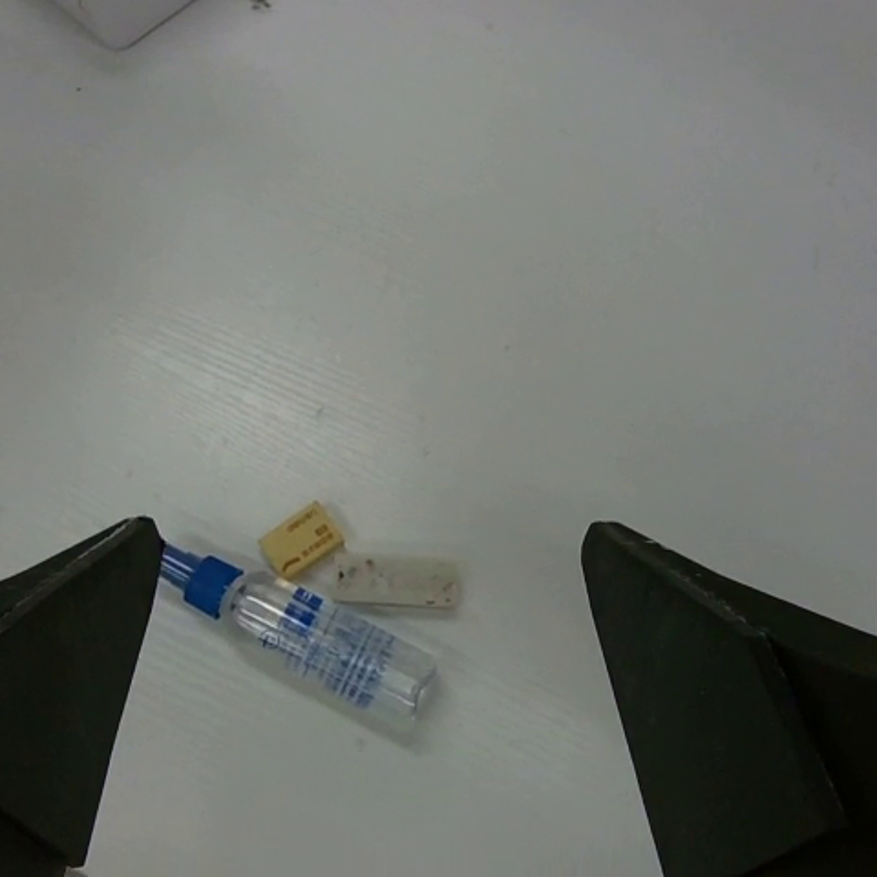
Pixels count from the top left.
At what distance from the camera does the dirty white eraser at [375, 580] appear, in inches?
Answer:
Close to 12.0 inches.
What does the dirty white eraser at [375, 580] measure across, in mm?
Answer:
I'd say 21 millimetres.
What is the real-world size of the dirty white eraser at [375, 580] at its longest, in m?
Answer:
About 0.055 metres, I think.
